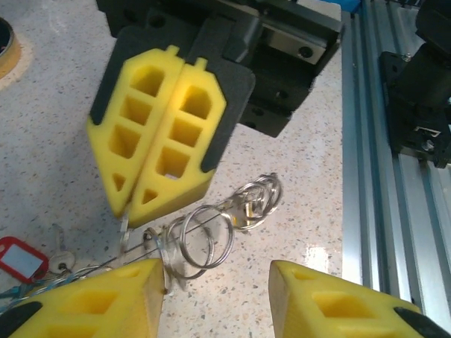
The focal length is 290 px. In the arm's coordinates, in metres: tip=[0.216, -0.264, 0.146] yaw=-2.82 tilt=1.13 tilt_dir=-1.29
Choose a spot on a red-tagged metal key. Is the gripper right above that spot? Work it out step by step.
Red-tagged metal key: pixel (19, 257)
Where the gripper would land: (197, 337)
Offset right in the image ≈ -0.137 m
Offset up in the image ≈ 0.047 m
Image right, in the arm's axes = (cos(yaw), sin(yaw)) = (cos(-2.82), sin(-2.82)) = (-0.949, -0.316)
Image up, in the arm's axes = (-sin(yaw), cos(yaw)) = (0.316, -0.949)
Move = offset right × image right + offset up × image up = -0.137 × (-0.949, -0.316) + 0.047 × (0.316, -0.949) = (0.145, -0.001) m
Target = tip + move = (0.216, -0.264) + (0.145, -0.001) = (0.361, -0.265) m
Length of the move = √(0.145² + (-0.001)²) = 0.145 m
Lined up (within 0.02 m)? 0.145 ≥ 0.02, so no
